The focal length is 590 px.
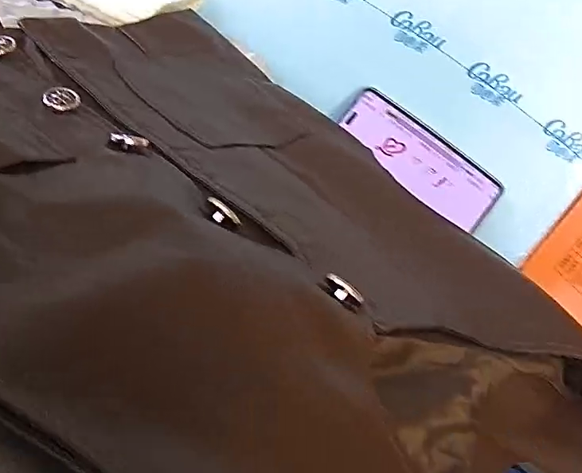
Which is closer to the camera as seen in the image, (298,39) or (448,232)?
(448,232)

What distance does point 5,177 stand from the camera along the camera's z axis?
18.5 centimetres

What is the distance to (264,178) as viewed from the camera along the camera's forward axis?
343 millimetres

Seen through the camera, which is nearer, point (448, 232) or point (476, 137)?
point (448, 232)

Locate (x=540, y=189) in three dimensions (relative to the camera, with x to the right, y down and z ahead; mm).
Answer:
(230, -49, 521)

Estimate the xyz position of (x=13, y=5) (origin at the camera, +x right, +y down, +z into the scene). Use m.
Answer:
(-0.222, -0.191, 0.416)

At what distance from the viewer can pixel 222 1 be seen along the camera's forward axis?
58.6 centimetres

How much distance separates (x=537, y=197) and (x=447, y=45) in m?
0.164

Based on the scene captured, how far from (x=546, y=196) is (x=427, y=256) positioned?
0.241 metres

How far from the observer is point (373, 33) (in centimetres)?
54.2

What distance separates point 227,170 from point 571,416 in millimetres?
235

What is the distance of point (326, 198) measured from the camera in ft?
1.184

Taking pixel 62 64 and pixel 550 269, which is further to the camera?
pixel 550 269

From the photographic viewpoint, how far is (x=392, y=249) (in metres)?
0.338

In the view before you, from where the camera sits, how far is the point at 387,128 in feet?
1.784

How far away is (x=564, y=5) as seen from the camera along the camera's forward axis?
47.6 centimetres

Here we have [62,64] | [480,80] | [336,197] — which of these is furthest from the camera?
[480,80]

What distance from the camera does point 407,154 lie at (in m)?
0.539

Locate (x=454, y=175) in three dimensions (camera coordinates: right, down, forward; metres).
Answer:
(0.148, -0.058, 0.532)

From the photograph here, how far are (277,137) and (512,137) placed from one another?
0.241 metres

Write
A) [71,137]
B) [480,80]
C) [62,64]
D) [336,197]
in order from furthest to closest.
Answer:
[480,80]
[336,197]
[62,64]
[71,137]

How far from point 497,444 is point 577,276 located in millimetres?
369

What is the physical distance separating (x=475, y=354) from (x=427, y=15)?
14.06 inches
